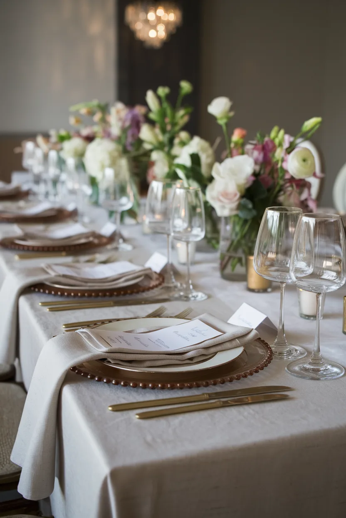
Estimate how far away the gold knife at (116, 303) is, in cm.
127.2
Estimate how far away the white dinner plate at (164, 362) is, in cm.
92.0
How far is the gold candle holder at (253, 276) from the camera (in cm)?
141.1
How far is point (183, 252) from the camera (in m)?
1.71
